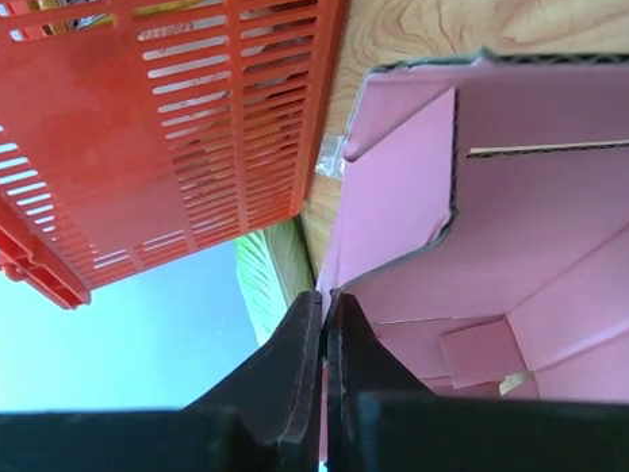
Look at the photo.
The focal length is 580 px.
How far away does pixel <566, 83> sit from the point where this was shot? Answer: 8.7 cm
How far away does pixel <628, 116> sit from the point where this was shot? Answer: 9.8 cm
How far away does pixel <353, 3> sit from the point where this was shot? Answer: 30.5 cm
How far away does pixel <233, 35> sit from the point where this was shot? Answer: 29.1 cm
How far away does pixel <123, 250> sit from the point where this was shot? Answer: 48.8 cm
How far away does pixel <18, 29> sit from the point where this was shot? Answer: 23.9 cm
